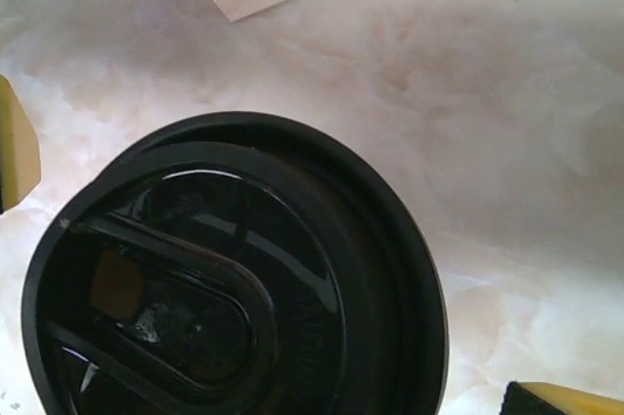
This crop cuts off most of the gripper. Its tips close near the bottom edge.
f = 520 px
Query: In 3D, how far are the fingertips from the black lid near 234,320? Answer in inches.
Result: 0.7 inches
